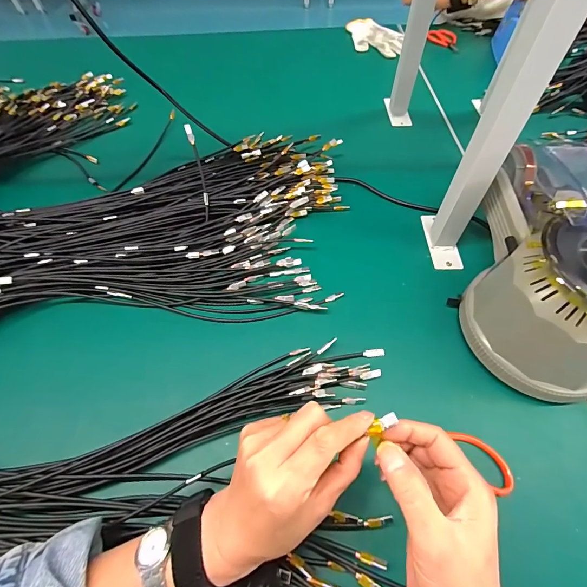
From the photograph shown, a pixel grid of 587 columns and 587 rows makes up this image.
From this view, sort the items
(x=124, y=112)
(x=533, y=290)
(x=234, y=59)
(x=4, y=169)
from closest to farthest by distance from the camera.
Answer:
(x=533, y=290) < (x=4, y=169) < (x=124, y=112) < (x=234, y=59)

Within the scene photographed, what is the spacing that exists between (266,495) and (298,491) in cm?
1.9

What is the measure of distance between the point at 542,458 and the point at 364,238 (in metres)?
0.315

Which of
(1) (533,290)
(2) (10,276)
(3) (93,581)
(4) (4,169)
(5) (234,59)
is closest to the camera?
(3) (93,581)

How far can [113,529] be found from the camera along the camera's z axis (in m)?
0.306

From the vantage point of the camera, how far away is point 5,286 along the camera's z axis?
423 mm

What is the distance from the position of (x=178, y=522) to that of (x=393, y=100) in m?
0.701

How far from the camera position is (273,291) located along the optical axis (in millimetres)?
439

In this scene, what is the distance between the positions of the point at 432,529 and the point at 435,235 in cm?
36.0

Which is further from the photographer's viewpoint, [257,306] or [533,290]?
[257,306]

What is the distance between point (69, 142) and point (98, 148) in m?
0.062

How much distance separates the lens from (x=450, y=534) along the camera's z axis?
0.192 meters

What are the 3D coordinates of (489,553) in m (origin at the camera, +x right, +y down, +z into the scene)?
(0.111, 0.144, 0.196)

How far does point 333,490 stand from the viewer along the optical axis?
22.6 centimetres

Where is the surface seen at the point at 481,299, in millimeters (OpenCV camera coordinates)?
(211, 5, 373)

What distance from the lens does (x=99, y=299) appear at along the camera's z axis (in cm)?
44.7

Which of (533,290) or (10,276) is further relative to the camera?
(10,276)

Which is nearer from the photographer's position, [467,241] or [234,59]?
[467,241]

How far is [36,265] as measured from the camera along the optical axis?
0.448 metres

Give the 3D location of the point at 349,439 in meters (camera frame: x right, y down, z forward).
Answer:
(0.035, 0.090, 0.218)

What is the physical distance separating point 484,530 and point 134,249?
0.448m

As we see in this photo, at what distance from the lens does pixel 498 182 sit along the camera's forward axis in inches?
15.39

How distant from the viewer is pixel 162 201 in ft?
1.664
